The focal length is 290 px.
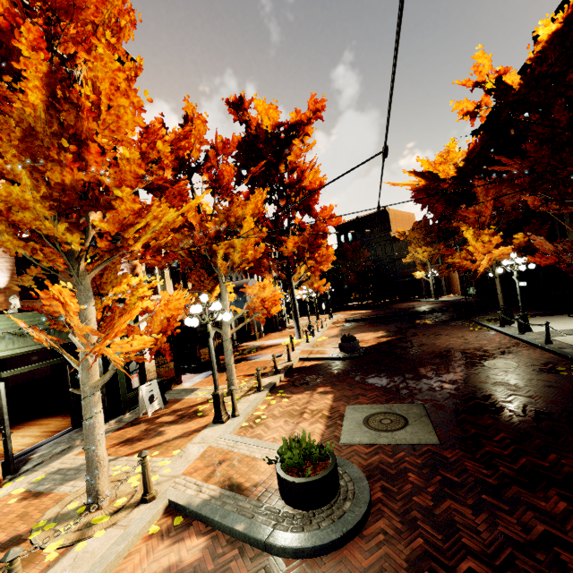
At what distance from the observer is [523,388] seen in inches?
310

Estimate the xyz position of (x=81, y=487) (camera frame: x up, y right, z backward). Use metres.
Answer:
(-4.19, -4.28, -5.97)

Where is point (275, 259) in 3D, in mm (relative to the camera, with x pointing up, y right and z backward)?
(1736, -712, -18219)

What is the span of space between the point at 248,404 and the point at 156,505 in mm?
4366

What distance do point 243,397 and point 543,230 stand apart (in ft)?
60.0

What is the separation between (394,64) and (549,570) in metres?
5.42

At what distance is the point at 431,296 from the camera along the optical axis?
1548 inches

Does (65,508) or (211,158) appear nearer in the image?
(65,508)

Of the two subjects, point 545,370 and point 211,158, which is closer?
point 545,370

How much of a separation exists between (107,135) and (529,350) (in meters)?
14.7

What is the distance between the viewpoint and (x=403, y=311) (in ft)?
94.7

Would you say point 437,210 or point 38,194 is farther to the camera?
point 437,210

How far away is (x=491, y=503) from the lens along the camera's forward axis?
4242mm

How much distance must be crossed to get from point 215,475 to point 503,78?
13.4 m

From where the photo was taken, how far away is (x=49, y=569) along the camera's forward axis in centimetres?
405

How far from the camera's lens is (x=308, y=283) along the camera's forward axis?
29938mm

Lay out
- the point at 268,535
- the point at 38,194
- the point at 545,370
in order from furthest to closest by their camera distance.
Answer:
the point at 545,370 > the point at 38,194 > the point at 268,535

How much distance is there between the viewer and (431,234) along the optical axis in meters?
36.6

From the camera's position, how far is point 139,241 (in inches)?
235

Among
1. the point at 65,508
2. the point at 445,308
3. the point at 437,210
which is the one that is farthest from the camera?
the point at 445,308

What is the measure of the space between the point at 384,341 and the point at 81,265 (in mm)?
14780

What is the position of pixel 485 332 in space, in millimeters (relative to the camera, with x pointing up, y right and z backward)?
(-2389, 10321, -14844)

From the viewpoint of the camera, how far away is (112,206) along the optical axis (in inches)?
199
